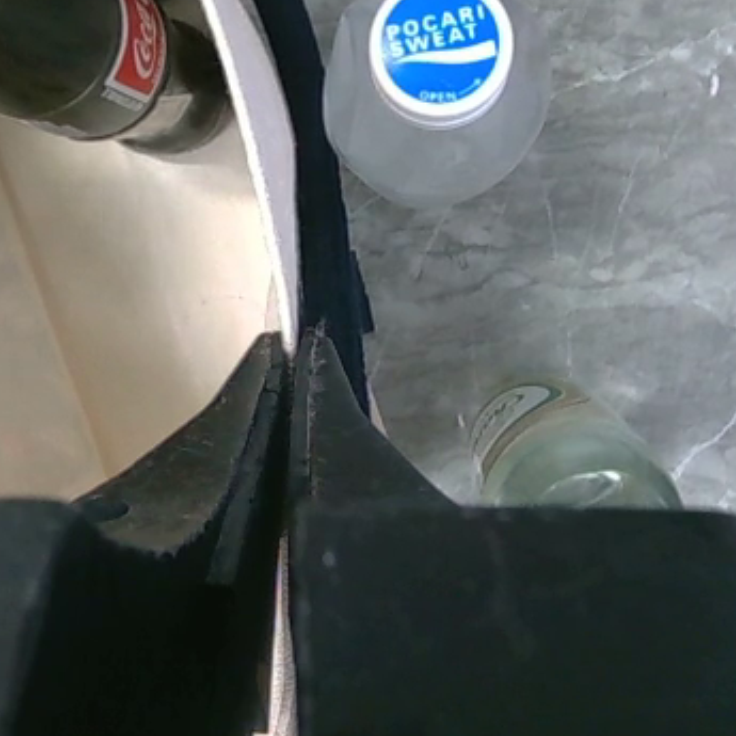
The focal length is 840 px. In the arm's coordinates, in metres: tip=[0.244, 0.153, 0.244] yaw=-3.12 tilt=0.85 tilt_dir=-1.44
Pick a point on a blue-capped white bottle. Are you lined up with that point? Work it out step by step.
Blue-capped white bottle: pixel (438, 73)
Where the gripper would land if it went straight down: (382, 273)
Offset right in the picture ≈ 0.025 m
Offset up in the picture ≈ 0.054 m
Picture right, in the arm's axes = (cos(yaw), sin(yaw)) = (cos(-3.12), sin(-3.12)) = (-1.000, -0.022)
Picture up, in the arm's axes = (-sin(yaw), cos(yaw)) = (0.022, -1.000)
Move = offset right * picture right + offset up * picture up = 0.025 * (-1.000, -0.022) + 0.054 * (0.022, -1.000) = (-0.024, -0.055) m
Goal = tip + move = (0.244, 0.153) + (-0.024, -0.055) = (0.220, 0.098) m
Distance to move = sqrt((-0.024)^2 + (-0.055)^2) = 0.060 m
Lined up (within 0.02 m)? 0.060 >= 0.02, so no
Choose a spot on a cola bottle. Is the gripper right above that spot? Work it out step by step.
Cola bottle: pixel (35, 22)
Where the gripper would land if it went straight down: (382, 273)
Offset right in the picture ≈ -0.074 m
Offset up in the picture ≈ 0.074 m
Picture right, in the arm's axes = (cos(yaw), sin(yaw)) = (cos(-3.12), sin(-3.12)) = (-1.000, -0.022)
Picture up, in the arm's axes = (-sin(yaw), cos(yaw)) = (0.022, -1.000)
Move = offset right * picture right + offset up * picture up = -0.074 * (-1.000, -0.022) + 0.074 * (0.022, -1.000) = (0.076, -0.072) m
Goal = tip + move = (0.244, 0.153) + (0.076, -0.072) = (0.320, 0.081) m
Distance to move = sqrt(0.076^2 + (-0.072)^2) = 0.105 m
Lined up (within 0.02 m)? 0.105 >= 0.02, so no
